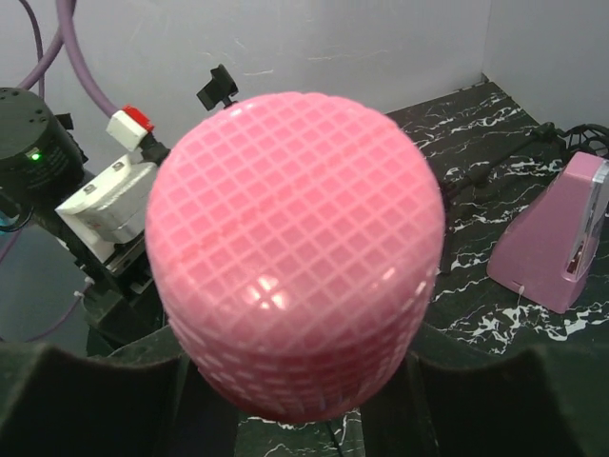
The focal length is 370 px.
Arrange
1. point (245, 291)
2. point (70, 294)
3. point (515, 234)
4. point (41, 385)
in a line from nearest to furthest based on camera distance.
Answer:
point (41, 385) < point (245, 291) < point (515, 234) < point (70, 294)

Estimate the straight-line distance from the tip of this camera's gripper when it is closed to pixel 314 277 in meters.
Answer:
0.093

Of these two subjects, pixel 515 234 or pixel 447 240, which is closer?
pixel 515 234

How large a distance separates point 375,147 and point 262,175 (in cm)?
2.2

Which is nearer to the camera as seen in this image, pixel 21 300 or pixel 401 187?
pixel 401 187

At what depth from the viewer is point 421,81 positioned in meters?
0.822

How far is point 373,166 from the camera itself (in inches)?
2.64

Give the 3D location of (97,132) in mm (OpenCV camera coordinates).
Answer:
(-427, -205, 761)

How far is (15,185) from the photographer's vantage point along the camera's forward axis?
0.723 feet

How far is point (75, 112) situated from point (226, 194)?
2.688 ft

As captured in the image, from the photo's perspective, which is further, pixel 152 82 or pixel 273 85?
pixel 273 85

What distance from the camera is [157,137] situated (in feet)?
2.591

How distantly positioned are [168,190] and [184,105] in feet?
2.493

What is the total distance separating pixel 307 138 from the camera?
0.233 feet

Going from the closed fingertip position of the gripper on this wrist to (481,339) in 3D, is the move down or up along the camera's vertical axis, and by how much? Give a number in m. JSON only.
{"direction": "down", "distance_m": 0.118}

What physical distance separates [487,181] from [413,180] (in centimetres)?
62.9

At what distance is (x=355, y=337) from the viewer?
56 millimetres

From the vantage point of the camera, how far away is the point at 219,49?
687 millimetres

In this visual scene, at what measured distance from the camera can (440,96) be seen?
0.861 metres

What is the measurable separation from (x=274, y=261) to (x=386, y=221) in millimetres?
20

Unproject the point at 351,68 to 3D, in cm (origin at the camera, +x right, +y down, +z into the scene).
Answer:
(9.6, -33.8, 76.5)

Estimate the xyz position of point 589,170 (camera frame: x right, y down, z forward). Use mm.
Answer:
(279, -60, 361)

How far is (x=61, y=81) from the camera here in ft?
2.209

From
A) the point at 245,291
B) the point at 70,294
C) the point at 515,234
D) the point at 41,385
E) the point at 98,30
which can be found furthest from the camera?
the point at 70,294

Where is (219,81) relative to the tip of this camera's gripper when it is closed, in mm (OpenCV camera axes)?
(-103, -204, 305)

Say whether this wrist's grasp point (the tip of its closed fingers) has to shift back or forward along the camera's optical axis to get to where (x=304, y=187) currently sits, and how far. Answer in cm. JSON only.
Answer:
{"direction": "back", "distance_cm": 8.4}

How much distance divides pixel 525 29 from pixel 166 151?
2.387ft
